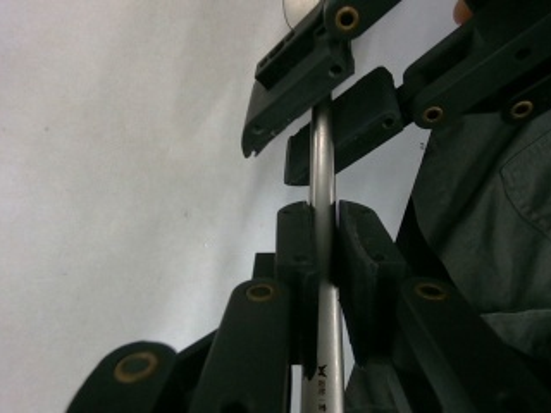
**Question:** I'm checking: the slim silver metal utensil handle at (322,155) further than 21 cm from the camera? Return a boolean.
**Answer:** false

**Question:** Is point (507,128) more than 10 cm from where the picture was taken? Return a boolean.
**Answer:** true

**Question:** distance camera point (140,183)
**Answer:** 14.2 cm

